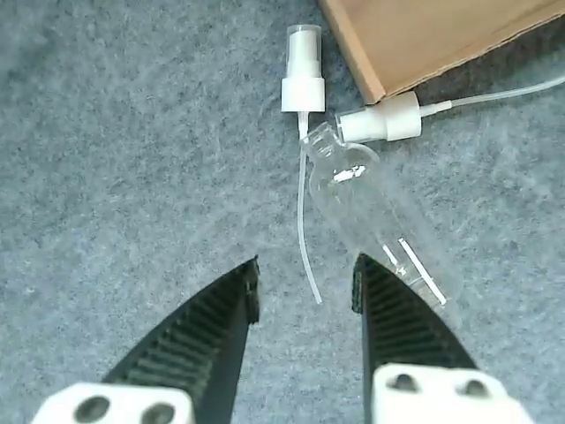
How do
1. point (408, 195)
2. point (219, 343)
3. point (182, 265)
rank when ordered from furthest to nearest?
point (182, 265)
point (408, 195)
point (219, 343)

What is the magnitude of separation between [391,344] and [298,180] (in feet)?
0.484

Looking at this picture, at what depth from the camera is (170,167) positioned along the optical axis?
0.232 meters

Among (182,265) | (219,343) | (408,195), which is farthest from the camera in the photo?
(182,265)

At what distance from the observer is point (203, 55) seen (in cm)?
21.4

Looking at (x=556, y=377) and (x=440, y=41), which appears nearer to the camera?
(x=440, y=41)

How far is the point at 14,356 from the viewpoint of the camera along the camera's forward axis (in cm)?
27.6

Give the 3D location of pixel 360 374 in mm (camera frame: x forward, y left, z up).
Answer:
(257, -51, -104)

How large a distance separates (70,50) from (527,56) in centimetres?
24.1

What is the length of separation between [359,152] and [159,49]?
12.2 cm

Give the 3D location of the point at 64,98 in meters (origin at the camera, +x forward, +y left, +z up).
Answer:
(0.227, 0.123, 0.064)

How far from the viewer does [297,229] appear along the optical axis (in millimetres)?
235

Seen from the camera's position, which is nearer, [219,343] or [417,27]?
[219,343]

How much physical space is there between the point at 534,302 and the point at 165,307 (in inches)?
8.81

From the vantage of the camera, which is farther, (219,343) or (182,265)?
(182,265)

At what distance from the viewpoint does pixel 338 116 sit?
21.5cm

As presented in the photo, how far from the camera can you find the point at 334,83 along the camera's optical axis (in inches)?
8.35

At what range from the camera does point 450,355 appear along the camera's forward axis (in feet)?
0.276

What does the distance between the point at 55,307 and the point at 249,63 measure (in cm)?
20.0

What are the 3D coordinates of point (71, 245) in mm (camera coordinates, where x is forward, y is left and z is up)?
(250, 131, -21)

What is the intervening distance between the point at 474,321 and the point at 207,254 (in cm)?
16.6

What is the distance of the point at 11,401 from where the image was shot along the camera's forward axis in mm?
287

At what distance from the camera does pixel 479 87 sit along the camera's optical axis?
0.678 feet
